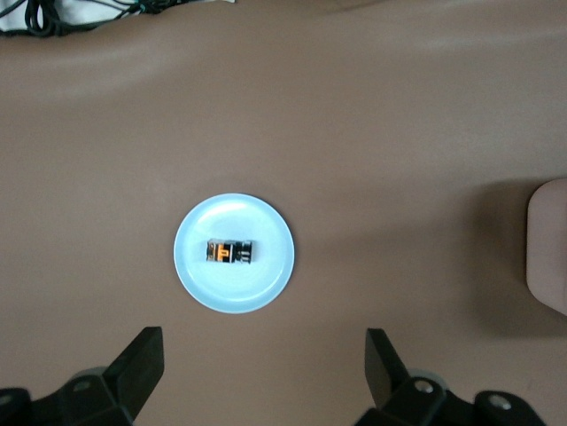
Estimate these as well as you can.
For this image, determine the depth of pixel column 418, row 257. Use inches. 21 in
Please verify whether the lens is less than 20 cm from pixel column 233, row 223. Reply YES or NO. NO
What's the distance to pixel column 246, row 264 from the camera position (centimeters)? 54 cm
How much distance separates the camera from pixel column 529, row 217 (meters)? 0.52 m
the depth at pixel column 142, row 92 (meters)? 0.53 m
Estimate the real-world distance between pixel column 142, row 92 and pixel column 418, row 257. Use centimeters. 50 cm
